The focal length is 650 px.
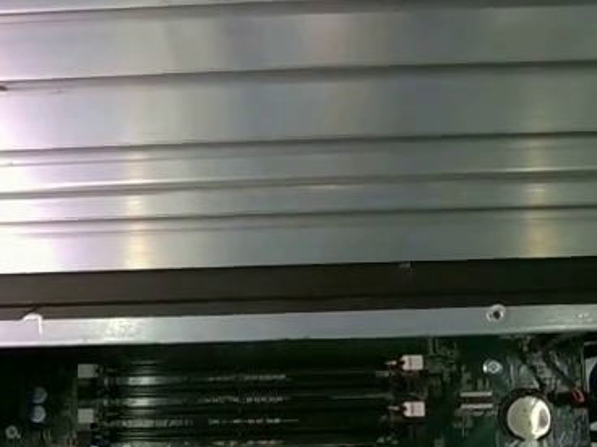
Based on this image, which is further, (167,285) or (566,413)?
(566,413)

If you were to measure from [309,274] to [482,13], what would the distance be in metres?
0.264

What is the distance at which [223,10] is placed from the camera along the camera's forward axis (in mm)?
370

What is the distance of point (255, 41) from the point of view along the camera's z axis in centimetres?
36.6

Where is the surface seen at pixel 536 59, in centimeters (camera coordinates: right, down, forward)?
(12.9, -8.9, 36.3)

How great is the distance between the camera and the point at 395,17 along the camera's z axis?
368mm

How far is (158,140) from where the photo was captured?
0.356m

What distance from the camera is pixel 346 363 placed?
29.8 cm

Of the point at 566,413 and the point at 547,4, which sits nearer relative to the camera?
the point at 566,413

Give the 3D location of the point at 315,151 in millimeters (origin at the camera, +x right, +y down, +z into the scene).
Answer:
(9, -38, 354)

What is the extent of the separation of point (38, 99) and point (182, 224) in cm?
10.8

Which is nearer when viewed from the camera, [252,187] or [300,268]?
[300,268]

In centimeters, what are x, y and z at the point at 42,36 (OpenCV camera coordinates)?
(-14.3, -10.4, 36.9)

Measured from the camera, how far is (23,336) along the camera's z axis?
0.511 feet

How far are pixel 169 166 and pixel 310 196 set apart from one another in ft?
0.257

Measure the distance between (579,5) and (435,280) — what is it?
0.277 m

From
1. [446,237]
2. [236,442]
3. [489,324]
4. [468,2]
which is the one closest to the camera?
[489,324]

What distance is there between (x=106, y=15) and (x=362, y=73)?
0.482ft

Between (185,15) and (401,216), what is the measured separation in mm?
164

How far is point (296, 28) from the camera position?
36.8 centimetres

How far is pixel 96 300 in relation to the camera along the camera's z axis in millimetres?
157

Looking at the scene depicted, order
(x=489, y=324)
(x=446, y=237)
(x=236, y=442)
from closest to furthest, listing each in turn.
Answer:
1. (x=489, y=324)
2. (x=236, y=442)
3. (x=446, y=237)

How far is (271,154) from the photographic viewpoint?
13.95 inches
